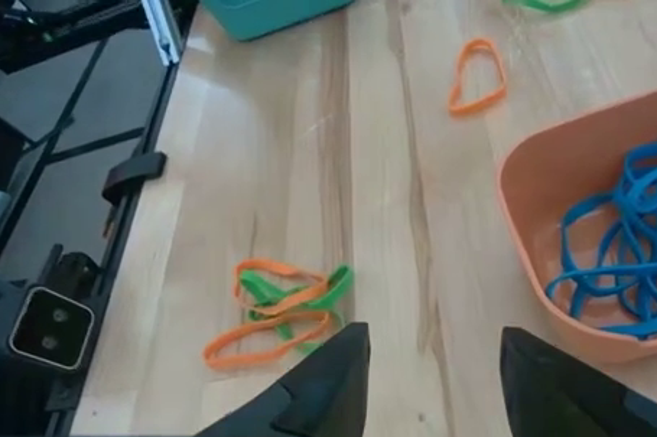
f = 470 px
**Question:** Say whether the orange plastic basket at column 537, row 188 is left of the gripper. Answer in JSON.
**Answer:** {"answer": false}

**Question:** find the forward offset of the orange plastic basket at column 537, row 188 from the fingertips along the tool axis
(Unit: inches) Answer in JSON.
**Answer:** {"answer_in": 5.2}

